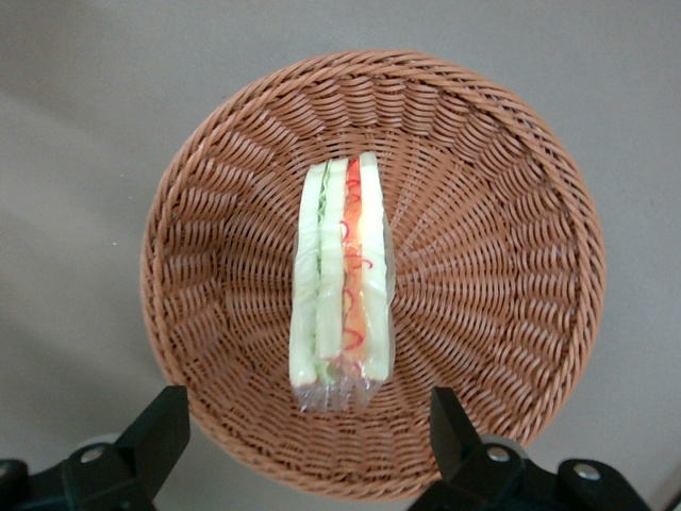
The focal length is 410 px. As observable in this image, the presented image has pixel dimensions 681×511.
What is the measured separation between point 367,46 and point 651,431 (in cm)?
37.1

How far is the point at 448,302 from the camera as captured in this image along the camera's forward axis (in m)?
0.301

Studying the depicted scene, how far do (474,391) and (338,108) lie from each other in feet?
0.728

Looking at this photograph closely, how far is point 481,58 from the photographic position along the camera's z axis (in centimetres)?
28.7

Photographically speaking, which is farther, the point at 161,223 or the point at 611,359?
the point at 611,359

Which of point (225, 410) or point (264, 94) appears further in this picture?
point (225, 410)

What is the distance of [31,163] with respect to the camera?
309 millimetres

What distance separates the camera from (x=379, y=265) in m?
0.218

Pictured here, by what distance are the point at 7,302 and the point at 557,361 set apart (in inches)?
16.22

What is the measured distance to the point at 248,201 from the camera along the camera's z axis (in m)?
0.295

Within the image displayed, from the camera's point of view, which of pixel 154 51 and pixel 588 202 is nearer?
pixel 588 202

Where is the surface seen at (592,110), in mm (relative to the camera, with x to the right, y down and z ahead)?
(176, -107, 291)

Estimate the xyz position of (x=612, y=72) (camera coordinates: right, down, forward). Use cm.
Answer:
(18.8, -13.1, 28.6)

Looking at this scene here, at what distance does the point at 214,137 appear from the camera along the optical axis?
0.807 feet

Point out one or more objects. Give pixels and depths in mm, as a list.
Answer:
- sandwich (341, 281): 212 mm
- basket (214, 213): 288 mm

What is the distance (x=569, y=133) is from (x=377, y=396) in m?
0.240

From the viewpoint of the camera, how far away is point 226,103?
24.4cm

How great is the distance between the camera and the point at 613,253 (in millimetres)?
307
